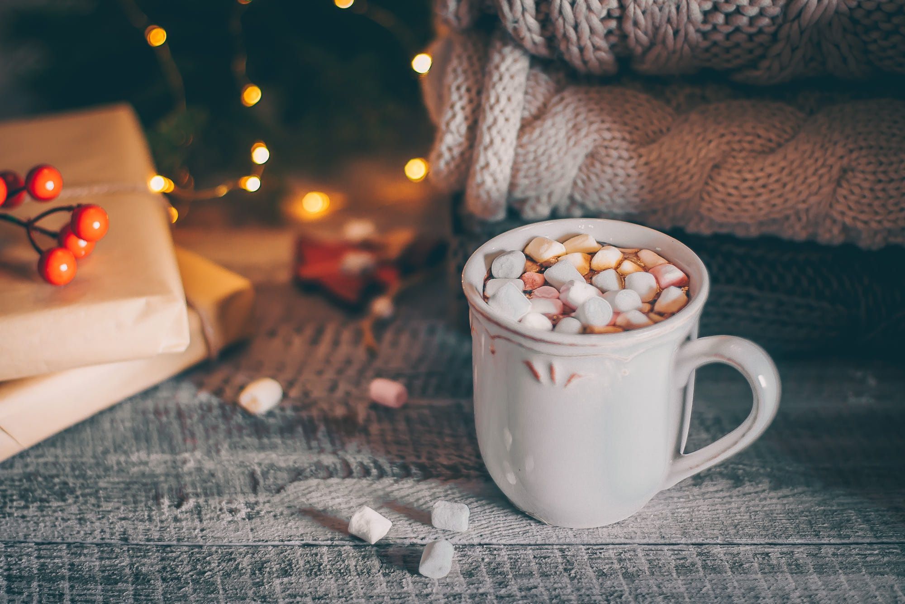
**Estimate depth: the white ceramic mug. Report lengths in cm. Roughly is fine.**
It's roughly 32 cm from the lens.

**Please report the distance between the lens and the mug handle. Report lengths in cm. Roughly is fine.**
Roughly 33 cm.

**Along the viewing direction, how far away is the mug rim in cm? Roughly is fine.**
31 cm from the camera.

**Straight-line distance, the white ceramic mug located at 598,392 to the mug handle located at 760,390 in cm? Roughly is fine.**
The distance is about 6 cm.

